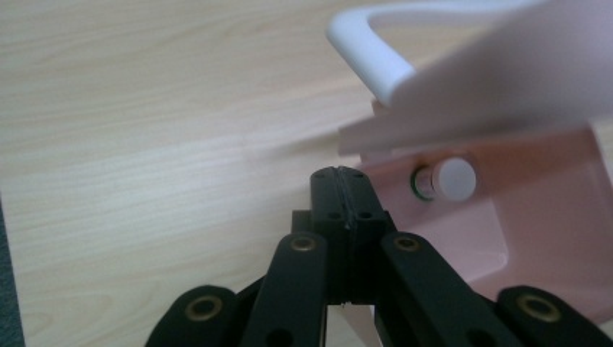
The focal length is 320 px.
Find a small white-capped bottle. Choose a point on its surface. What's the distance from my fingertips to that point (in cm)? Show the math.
Where the fingertips would meet: at (333, 194), depth ≈ 11.4 cm
Small white-capped bottle: at (443, 181), depth ≈ 29.2 cm
Forward = object depth − fingertip depth = 29.2 − 11.4 = 17.8 cm
Right of the fingertips ≈ 11.8 cm
Down from the fingertips ≈ 0.0 cm
Total distance = √(forward² + right² + down²) = √(17.8² + 11.8² + 0.0²) = 21.4 cm
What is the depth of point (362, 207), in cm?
8.8
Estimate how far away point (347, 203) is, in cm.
9.3
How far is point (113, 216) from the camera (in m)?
0.29
